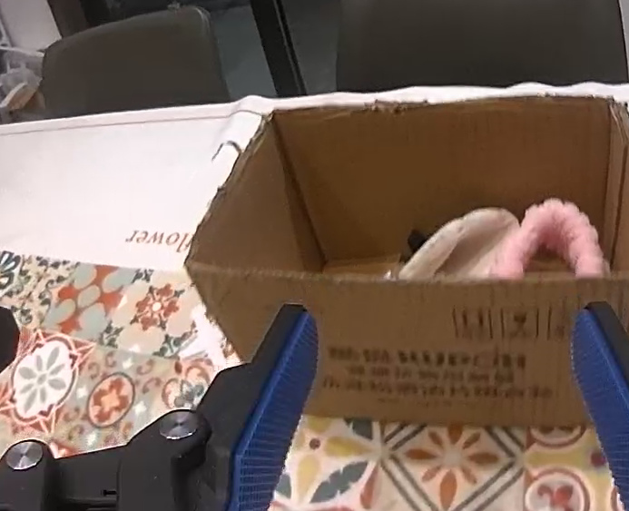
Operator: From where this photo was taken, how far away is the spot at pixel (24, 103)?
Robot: approximately 177 cm
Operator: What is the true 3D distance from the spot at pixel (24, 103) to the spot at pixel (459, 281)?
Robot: approximately 197 cm
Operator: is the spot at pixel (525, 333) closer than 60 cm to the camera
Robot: yes
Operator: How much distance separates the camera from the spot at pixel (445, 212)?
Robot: approximately 39 cm
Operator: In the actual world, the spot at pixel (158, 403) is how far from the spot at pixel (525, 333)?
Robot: approximately 29 cm
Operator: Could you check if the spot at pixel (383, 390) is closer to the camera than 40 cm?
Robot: yes
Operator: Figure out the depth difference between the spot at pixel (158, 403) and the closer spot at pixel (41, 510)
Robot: approximately 35 cm
